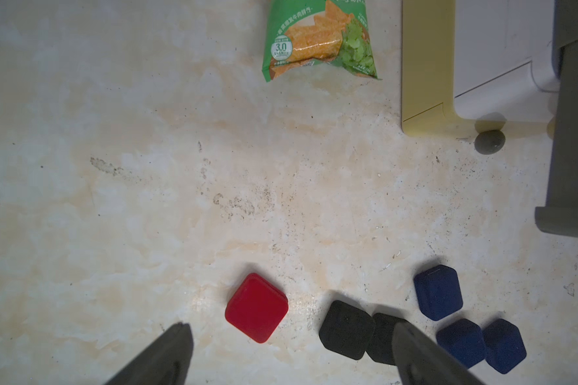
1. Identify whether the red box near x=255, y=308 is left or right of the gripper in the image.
Left
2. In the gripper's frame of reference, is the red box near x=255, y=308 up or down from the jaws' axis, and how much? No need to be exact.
Down 0.12 m
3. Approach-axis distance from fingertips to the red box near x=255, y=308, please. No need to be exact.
~0.11 m
